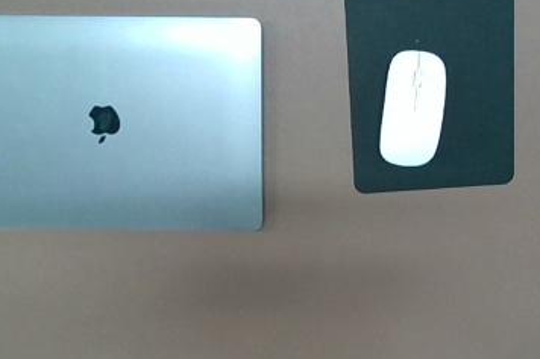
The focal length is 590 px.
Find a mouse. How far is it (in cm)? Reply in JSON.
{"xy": [413, 111], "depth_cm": 58.6}
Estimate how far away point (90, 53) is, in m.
0.565
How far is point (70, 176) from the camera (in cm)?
58.9
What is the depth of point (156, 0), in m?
0.564
